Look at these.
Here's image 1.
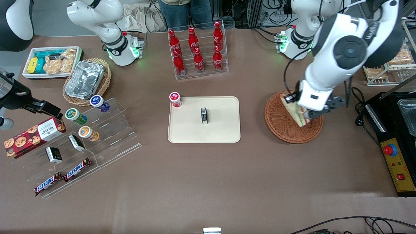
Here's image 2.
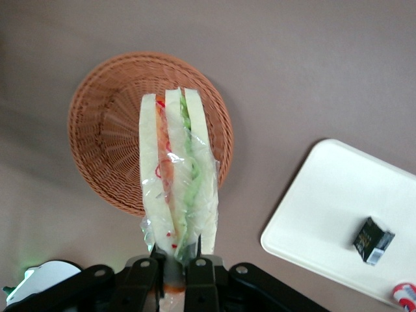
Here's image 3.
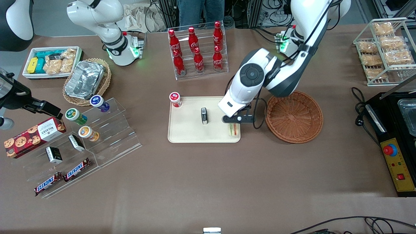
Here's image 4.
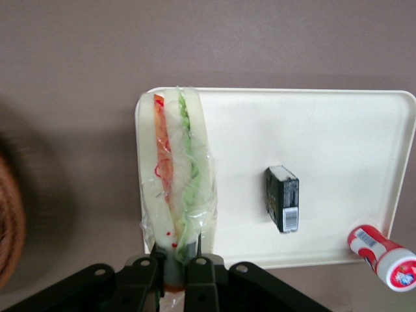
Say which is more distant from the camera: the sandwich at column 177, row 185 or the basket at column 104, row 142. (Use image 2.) basket
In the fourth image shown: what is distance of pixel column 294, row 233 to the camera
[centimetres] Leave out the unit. 39.2
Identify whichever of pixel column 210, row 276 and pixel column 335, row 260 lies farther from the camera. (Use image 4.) pixel column 335, row 260
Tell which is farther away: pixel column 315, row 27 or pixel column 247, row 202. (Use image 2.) pixel column 247, row 202
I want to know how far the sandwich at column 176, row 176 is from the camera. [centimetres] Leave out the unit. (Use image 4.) 14.0
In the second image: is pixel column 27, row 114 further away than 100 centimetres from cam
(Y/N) N
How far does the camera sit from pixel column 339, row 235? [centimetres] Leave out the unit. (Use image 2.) 51.6
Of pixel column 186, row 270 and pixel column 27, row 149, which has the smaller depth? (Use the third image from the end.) pixel column 186, row 270
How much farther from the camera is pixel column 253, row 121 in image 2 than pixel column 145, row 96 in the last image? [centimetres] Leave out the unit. 30.4
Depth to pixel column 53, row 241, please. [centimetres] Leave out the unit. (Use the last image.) 35.0
